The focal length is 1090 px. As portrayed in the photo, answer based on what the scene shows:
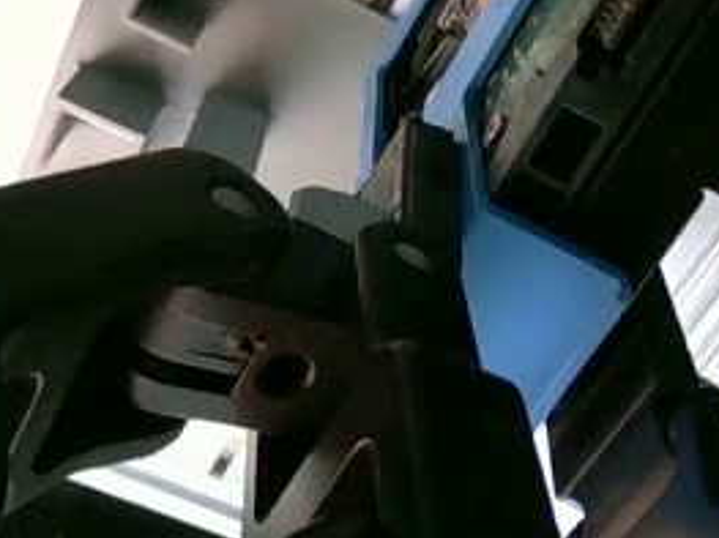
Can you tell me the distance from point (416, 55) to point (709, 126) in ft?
0.355

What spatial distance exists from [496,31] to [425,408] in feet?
0.286

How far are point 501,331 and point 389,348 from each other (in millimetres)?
43

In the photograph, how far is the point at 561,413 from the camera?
144 millimetres

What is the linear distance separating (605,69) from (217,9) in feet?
1.156

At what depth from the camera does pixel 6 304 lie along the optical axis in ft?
0.284

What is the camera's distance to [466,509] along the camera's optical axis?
0.262ft

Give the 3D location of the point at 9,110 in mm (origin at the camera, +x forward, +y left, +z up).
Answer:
(488, 152, 69)

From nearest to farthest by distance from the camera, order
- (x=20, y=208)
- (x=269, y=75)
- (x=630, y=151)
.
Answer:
(x=20, y=208) → (x=630, y=151) → (x=269, y=75)

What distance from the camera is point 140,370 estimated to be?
10.5 centimetres

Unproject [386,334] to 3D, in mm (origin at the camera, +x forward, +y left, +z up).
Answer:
(101, -3, -6)

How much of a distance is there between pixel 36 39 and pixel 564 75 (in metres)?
0.384

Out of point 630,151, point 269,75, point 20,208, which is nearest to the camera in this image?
point 20,208

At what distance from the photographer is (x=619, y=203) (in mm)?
134

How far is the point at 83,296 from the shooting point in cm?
9.2

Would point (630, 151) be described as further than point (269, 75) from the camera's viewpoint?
No

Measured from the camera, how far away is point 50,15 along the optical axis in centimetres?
46.8

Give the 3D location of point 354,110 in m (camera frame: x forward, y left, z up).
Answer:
(0.479, 0.001, 0.069)

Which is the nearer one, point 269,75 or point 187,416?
point 187,416

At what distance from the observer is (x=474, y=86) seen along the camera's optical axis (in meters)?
0.161

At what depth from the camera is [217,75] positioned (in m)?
0.473

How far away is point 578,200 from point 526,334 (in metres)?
0.018
